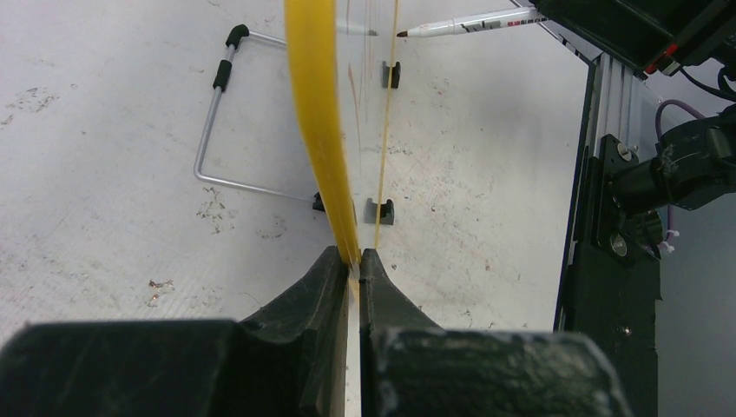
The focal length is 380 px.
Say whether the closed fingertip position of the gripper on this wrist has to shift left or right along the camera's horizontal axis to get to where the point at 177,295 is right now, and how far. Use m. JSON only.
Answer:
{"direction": "left", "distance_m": 0.126}

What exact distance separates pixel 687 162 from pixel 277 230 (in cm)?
44.3

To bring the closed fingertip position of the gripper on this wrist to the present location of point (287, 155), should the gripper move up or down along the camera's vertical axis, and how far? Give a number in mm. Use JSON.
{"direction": "up", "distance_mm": 67}

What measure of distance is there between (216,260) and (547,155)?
0.417 m

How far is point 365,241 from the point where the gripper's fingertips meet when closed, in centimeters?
18.2

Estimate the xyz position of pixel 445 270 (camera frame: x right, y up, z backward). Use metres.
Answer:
(0.076, -0.055, -0.361)

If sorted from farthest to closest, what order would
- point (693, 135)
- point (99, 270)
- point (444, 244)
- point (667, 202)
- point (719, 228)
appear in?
1. point (719, 228)
2. point (667, 202)
3. point (693, 135)
4. point (444, 244)
5. point (99, 270)

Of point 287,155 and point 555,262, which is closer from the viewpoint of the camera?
point 287,155

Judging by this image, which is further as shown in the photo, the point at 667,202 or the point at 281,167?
the point at 667,202

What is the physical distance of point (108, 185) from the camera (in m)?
0.264

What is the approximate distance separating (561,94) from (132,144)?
54.6 centimetres

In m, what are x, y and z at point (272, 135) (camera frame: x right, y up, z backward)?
(-0.082, 0.068, -0.329)

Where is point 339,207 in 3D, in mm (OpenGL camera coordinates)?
(-6, 1, -84)

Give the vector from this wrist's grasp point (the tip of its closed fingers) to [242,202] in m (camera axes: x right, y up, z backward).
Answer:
(-0.094, 0.025, -0.150)

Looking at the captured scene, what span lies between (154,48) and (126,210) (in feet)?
0.471

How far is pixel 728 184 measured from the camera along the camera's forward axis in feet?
1.275

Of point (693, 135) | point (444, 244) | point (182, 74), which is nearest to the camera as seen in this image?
point (182, 74)

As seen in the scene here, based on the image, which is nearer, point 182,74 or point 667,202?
point 182,74

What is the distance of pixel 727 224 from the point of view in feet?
2.054

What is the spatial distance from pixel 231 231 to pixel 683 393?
21.53 inches

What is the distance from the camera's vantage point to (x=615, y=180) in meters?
0.492

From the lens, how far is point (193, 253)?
0.273 meters

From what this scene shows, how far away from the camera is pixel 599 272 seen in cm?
44.5

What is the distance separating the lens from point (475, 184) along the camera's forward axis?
0.413 metres

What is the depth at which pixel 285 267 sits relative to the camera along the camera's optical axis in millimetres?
298

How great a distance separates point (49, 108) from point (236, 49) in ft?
0.497

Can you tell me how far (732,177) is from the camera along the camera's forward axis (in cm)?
38.3
